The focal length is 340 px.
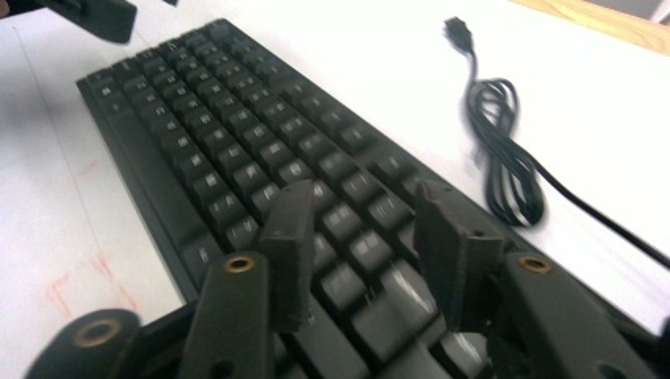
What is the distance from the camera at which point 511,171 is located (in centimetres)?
18.0

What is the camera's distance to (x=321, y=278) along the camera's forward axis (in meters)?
0.14

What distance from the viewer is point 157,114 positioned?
21.5cm

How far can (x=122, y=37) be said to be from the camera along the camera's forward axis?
171 millimetres

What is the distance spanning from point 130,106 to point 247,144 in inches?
3.75

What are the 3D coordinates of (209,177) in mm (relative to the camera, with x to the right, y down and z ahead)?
(-65, -6, 179)

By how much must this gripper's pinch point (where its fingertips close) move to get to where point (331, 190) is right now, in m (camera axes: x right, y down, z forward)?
(-0.010, -0.006, 0.055)

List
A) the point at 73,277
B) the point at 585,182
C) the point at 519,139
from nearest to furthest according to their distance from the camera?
the point at 73,277, the point at 585,182, the point at 519,139

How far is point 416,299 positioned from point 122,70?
0.846 feet

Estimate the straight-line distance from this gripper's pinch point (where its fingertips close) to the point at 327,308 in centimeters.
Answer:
4.8

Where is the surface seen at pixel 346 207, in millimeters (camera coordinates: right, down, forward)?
(6, 9, 159)

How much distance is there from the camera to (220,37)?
0.897 ft

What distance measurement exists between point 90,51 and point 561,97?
1.275 feet

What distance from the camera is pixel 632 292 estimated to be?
5.93 inches

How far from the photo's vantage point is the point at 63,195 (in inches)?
8.00

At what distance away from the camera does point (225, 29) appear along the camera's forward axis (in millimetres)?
280

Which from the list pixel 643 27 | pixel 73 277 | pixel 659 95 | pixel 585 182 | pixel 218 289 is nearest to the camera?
pixel 218 289

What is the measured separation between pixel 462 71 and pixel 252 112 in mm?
161

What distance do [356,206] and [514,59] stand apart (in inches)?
7.97

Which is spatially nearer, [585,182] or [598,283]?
[598,283]

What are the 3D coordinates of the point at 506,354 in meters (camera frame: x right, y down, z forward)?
(0.034, 0.033, 0.068)

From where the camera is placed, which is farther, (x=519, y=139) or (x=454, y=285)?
(x=519, y=139)

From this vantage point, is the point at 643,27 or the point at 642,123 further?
the point at 643,27

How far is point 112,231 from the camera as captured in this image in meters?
0.19

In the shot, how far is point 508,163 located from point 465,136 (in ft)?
0.13

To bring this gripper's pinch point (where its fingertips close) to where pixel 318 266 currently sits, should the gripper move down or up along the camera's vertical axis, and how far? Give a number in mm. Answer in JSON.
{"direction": "down", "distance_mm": 26}

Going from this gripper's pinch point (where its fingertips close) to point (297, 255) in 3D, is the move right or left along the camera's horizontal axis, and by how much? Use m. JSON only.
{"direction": "left", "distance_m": 0.016}
